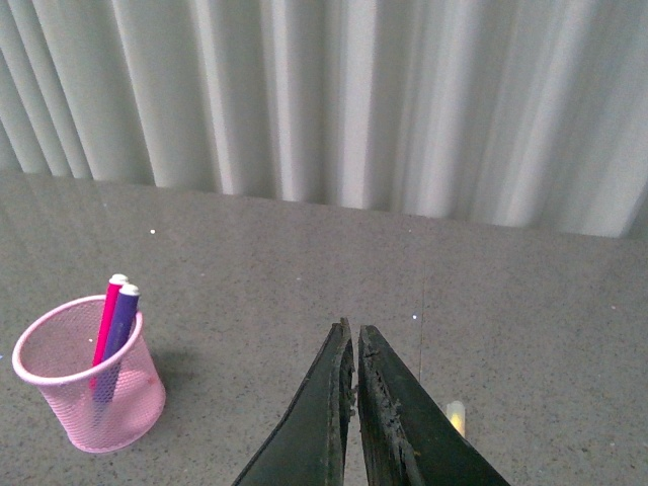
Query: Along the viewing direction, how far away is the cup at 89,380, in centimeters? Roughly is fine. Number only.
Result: 27
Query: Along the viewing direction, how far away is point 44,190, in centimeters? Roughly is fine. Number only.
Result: 73
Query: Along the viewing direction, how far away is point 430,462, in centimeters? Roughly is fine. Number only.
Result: 6
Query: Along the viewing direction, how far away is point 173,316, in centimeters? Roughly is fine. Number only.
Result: 45
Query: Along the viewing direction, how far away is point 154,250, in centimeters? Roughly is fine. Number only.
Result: 56
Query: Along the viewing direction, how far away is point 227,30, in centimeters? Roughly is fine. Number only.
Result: 58
